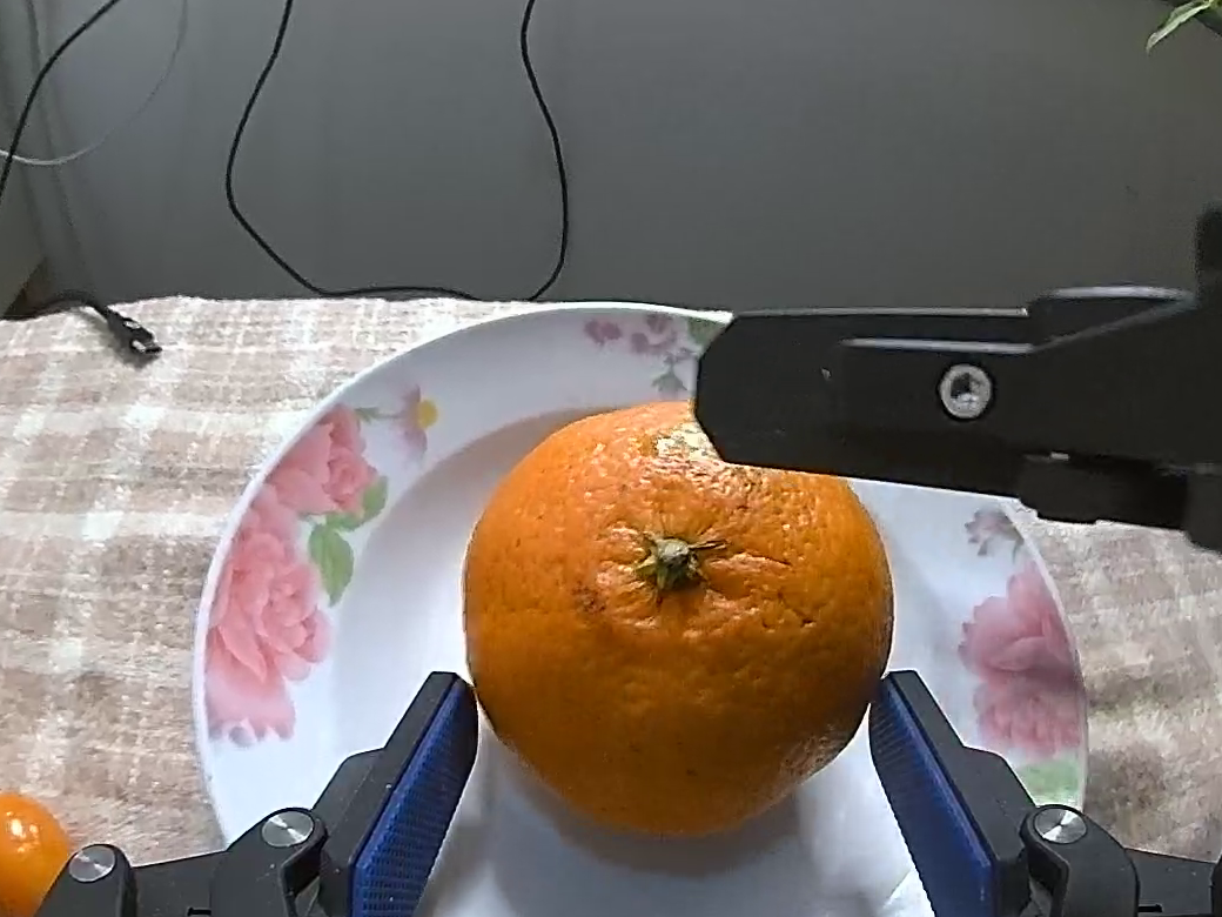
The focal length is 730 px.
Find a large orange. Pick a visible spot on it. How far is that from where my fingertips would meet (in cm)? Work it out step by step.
Where the fingertips would meet: at (673, 684), depth ≈ 13.1 cm
Large orange: at (677, 623), depth ≈ 9.5 cm
Forward = object depth - fingertip depth = 9.5 - 13.1 = -3.6 cm
Right of the fingertips ≈ 0.1 cm
Down from the fingertips ≈ -1.8 cm
Total distance = √(forward² + right² + down²) = √((-3.6)² + 0.1² + (-1.8)²) = 4.0 cm
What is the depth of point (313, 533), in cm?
13.5
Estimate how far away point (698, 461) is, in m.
0.106
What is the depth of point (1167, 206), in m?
0.547
